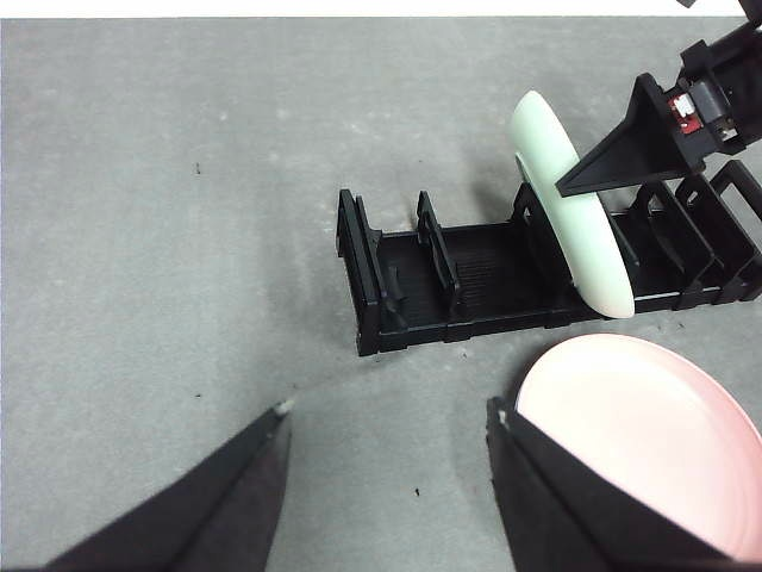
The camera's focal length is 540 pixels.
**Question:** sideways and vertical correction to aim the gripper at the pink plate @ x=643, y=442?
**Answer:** Right: 7.9 inches / down: 7.8 inches

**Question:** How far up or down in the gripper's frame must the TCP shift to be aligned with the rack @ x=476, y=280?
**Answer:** Down: 3.9 inches

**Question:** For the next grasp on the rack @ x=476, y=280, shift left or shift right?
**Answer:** Right

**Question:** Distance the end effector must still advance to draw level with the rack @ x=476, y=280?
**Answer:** ~14.4 inches

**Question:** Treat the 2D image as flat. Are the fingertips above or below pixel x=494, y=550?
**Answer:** Above

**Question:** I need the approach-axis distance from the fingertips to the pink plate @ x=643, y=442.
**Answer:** ~10.1 inches

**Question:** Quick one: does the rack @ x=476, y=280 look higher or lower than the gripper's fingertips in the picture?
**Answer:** Higher

